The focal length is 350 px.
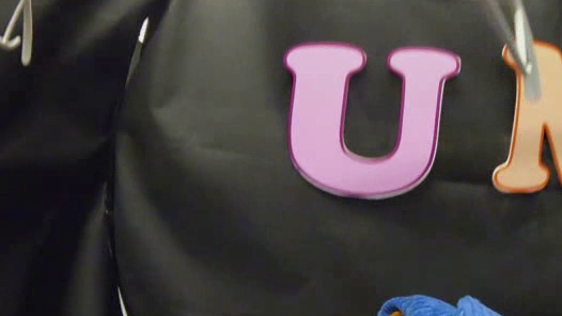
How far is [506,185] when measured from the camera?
43.8 centimetres

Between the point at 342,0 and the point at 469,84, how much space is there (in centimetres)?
28.6

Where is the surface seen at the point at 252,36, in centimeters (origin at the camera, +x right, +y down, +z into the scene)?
(-6.6, -24.3, 59.1)

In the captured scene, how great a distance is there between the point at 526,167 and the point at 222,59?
1.834ft

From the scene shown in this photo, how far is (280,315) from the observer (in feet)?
1.774

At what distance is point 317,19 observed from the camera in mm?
562

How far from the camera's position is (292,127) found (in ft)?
1.851

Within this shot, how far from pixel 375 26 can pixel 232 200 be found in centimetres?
40.9

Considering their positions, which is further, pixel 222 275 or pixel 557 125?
pixel 222 275

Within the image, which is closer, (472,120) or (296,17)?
(472,120)

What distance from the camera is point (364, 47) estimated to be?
1.754 ft

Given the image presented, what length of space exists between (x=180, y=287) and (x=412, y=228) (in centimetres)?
44.1

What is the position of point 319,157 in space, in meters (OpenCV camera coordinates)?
(0.063, -0.001, 0.550)

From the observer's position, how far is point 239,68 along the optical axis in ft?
1.931

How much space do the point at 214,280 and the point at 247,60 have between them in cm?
43.4

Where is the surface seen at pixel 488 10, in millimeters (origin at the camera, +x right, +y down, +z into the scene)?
(335, -302, 460)

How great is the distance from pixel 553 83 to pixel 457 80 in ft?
0.543

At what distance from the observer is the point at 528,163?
1.392 feet

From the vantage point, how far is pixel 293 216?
21.73 inches

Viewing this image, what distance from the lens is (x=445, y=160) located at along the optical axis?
0.483 meters
